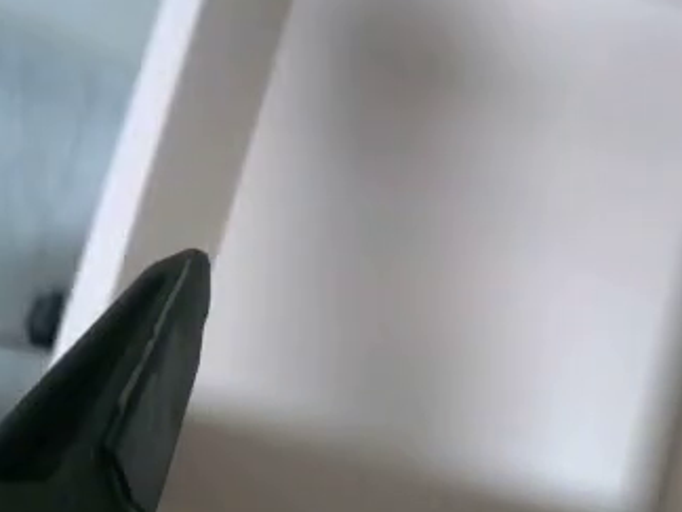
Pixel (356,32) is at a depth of 45.7 cm.
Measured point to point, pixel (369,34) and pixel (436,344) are 20.6 cm apart.
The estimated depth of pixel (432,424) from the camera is 43.7 cm.
